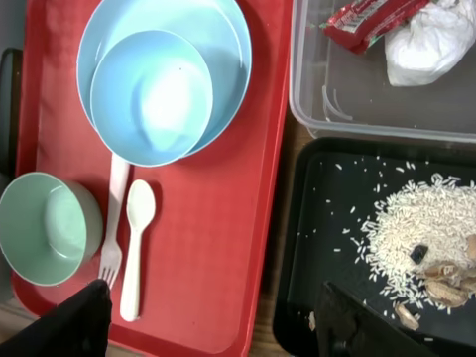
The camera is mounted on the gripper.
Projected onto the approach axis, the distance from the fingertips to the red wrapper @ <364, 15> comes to 0.21 metres.
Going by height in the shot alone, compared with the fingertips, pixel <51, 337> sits lower.
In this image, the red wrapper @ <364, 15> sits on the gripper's right.
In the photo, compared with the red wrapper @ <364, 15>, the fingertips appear lower.
